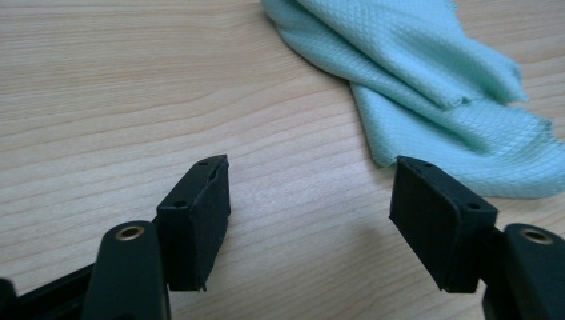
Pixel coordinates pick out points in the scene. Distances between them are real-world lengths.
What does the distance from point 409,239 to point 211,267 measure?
0.186ft

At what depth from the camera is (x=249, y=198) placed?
0.369ft

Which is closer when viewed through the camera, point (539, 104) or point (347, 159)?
point (347, 159)

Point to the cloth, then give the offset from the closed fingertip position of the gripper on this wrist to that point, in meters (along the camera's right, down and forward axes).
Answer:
[432, 86], offset (0.059, -0.042, 0.019)

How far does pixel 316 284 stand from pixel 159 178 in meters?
0.071

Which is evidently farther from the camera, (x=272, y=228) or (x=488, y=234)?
(x=272, y=228)

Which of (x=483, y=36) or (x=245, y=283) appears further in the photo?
(x=483, y=36)

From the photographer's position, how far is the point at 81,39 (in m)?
0.149

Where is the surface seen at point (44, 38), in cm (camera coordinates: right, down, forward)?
(-12.2, -6.2, 14.7)

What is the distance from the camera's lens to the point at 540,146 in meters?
0.134

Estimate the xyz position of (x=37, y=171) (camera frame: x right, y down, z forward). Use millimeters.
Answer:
(-93, 4, 109)

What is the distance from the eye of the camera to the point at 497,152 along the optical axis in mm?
134

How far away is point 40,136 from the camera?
117 millimetres

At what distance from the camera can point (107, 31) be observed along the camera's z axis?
0.154 m

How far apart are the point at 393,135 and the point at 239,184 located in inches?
2.79

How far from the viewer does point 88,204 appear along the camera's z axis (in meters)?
0.104

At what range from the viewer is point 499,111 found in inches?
5.51

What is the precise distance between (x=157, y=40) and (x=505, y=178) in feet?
0.595
